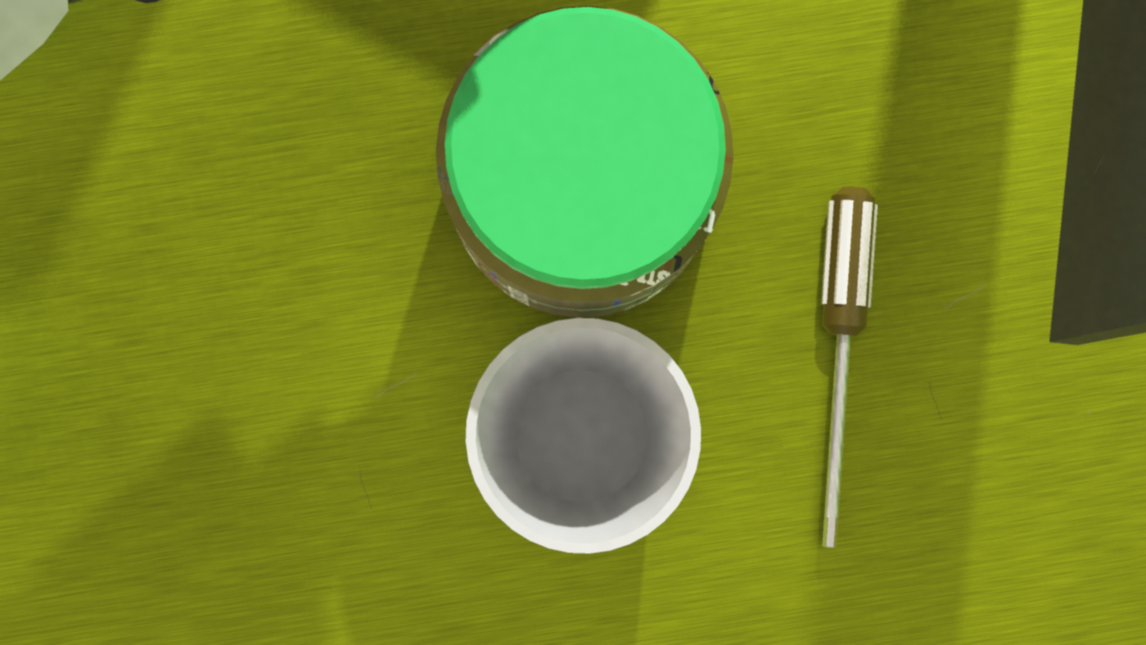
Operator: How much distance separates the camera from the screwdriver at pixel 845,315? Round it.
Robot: 83 centimetres
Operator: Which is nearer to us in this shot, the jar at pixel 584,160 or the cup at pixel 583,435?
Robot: the jar
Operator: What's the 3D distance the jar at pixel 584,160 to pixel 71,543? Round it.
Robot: 24 centimetres
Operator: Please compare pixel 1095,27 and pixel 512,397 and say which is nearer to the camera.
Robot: pixel 1095,27
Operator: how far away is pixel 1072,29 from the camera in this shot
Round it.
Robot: 85 centimetres
